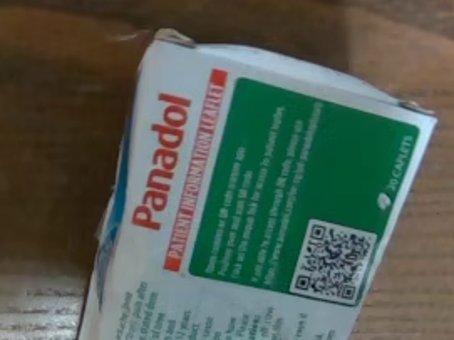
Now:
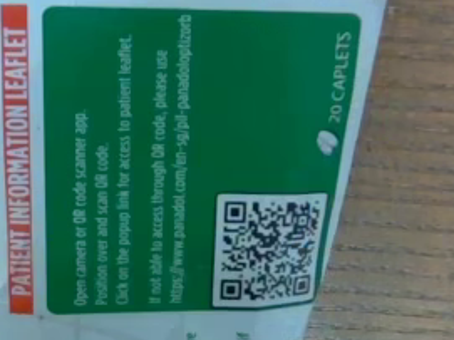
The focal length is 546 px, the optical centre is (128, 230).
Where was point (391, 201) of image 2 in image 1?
hidden
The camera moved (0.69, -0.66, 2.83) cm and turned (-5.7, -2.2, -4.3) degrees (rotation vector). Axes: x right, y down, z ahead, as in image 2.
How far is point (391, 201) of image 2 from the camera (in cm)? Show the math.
In image 1: hidden, so can't triangulate
Depth ≈ 9.9 cm
